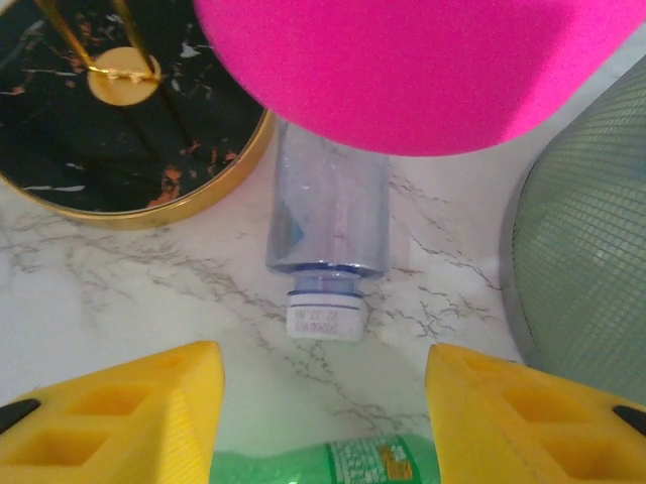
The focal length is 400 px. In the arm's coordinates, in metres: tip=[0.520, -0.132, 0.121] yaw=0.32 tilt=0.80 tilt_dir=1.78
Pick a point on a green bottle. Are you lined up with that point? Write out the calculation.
Green bottle: pixel (402, 459)
Where the gripper would land if it went straight down: (302, 357)
Gap right in the picture: about 0.035 m
Gap up in the picture: about -0.035 m
Picture right, in the arm's axes = (cos(yaw), sin(yaw)) = (cos(0.32), sin(0.32)) = (0.949, 0.315)
Picture up, in the arm's axes = (-sin(yaw), cos(yaw)) = (-0.315, 0.949)
Move = gap right * picture right + gap up * picture up = 0.035 * (0.949, 0.315) + (-0.035) * (-0.315, 0.949) = (0.044, -0.022) m
Target = tip + move = (0.520, -0.132) + (0.044, -0.022) = (0.564, -0.154) m
Length of the move = sqrt(0.044^2 + (-0.022)^2) = 0.049 m
Lined up (within 0.02 m)? 0.049 >= 0.02, so no
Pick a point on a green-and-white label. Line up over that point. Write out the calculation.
Green-and-white label: pixel (380, 459)
Where the gripper would land if it went straight down: (302, 357)
Gap right in the picture: about 0.027 m
Gap up in the picture: about -0.035 m
Picture right, in the arm's axes = (cos(yaw), sin(yaw)) = (cos(0.32), sin(0.32)) = (0.949, 0.315)
Picture up, in the arm's axes = (-sin(yaw), cos(yaw)) = (-0.315, 0.949)
Move = gap right * picture right + gap up * picture up = 0.027 * (0.949, 0.315) + (-0.035) * (-0.315, 0.949) = (0.037, -0.025) m
Target = tip + move = (0.520, -0.132) + (0.037, -0.025) = (0.557, -0.157) m
Length of the move = sqrt(0.037^2 + (-0.025)^2) = 0.045 m
Lined up before the move (within 0.02 m)? 0.045 >= 0.02, so no
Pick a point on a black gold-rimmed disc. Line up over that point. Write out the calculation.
Black gold-rimmed disc: pixel (146, 163)
Where the gripper would land if it went straight down: (302, 357)
Gap right in the picture: about -0.079 m
Gap up in the picture: about 0.090 m
Picture right, in the arm's axes = (cos(yaw), sin(yaw)) = (cos(0.32), sin(0.32)) = (0.949, 0.315)
Picture up, in the arm's axes = (-sin(yaw), cos(yaw)) = (-0.315, 0.949)
Move = gap right * picture right + gap up * picture up = -0.079 * (0.949, 0.315) + 0.090 * (-0.315, 0.949) = (-0.103, 0.061) m
Target = tip + move = (0.520, -0.132) + (-0.103, 0.061) = (0.417, -0.071) m
Length of the move = sqrt((-0.103)^2 + 0.061^2) = 0.120 m
Lined up before the move (within 0.02 m)? 0.120 >= 0.02, so no
